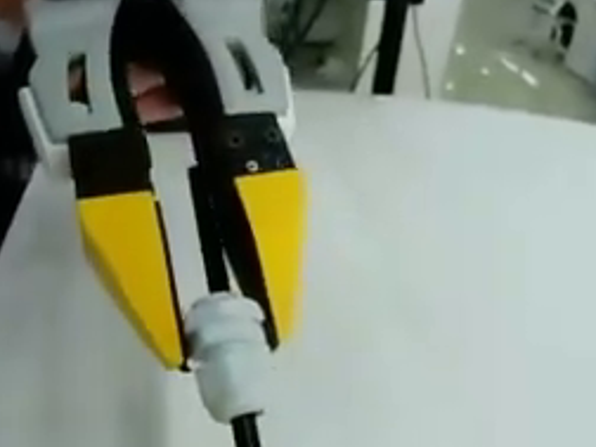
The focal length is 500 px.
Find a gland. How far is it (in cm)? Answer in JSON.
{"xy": [223, 344], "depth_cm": 12.0}
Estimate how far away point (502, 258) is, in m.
0.343
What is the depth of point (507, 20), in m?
4.067
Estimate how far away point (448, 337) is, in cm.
28.5
